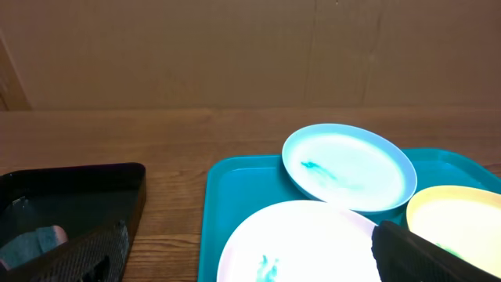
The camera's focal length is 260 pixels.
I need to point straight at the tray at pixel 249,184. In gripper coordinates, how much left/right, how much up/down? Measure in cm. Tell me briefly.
It's 0.3 cm to the left and 14.5 cm down.

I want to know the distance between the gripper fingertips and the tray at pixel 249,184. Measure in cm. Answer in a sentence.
The gap between the jaw tips and the tray at pixel 249,184 is about 27.3 cm.

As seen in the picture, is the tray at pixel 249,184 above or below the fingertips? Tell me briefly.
In the picture, the tray at pixel 249,184 is above the fingertips.

